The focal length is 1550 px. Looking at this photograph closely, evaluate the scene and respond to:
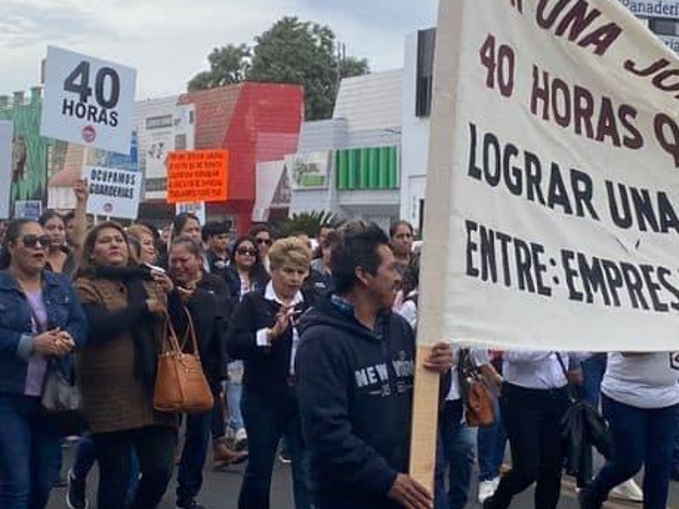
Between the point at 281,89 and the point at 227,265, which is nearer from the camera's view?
the point at 227,265

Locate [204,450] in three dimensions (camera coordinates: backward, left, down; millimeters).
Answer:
(-10288, 898, 1308)

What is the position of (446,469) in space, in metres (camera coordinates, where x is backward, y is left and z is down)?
(-9.11, -0.62, 1.26)

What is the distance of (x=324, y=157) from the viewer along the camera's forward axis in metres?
45.5

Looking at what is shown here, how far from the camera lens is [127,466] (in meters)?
7.93

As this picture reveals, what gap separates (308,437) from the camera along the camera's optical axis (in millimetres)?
5318

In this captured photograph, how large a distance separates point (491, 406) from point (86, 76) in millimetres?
7314

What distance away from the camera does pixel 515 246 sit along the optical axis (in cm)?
503

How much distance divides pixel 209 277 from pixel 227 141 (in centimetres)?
3778

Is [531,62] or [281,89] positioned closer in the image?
[531,62]

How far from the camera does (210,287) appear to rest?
38.8 feet

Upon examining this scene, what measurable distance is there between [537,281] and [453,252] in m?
0.33

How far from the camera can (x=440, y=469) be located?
28.0 feet

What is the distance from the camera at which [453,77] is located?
5.01m

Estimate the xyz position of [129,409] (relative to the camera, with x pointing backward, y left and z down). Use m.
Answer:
(-7.79, 1.06, 0.78)

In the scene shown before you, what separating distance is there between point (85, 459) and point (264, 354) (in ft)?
6.78

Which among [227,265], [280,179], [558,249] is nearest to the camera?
[558,249]

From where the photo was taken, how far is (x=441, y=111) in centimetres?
498

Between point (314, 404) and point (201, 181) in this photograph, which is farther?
point (201, 181)

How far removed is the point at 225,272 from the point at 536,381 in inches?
170

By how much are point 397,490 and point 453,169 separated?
1.06 m

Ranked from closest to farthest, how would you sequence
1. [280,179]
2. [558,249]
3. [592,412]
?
[558,249] < [592,412] < [280,179]

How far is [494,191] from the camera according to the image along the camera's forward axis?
5.03 meters
